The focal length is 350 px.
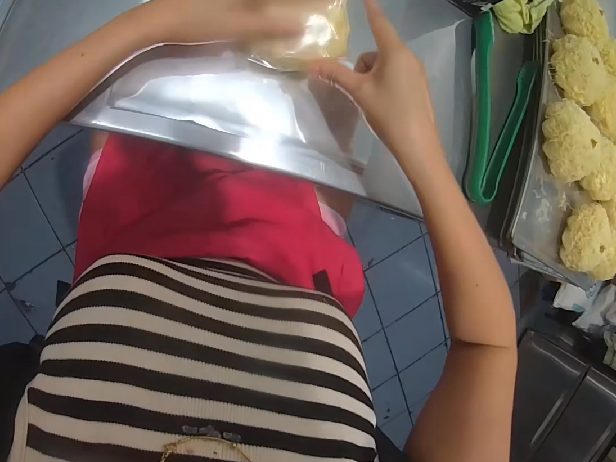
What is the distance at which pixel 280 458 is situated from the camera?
15.7cm

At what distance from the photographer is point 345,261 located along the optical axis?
18.21 inches

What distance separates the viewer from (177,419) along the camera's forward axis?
0.504ft

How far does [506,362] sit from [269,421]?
21.9cm

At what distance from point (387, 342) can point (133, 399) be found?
1.410 metres

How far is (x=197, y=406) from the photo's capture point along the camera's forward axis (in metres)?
0.165

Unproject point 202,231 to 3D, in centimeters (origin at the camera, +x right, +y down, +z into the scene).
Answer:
(-11.6, 0.0, 36.9)

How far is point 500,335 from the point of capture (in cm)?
26.8

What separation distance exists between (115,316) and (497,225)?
1.480 ft

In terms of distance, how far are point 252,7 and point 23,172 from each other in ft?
3.542

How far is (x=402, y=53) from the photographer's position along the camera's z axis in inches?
8.87

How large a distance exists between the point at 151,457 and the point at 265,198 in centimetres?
35.1

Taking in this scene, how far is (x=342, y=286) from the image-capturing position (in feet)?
1.509

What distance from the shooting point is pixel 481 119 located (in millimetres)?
360

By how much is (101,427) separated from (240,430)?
0.075 meters

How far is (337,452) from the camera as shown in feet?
0.566

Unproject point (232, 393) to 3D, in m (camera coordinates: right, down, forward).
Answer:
(-0.042, 0.093, 0.180)

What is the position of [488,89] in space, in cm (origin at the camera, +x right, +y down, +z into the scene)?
(21.9, -16.9, 35.0)

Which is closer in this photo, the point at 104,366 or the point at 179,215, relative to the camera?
the point at 104,366
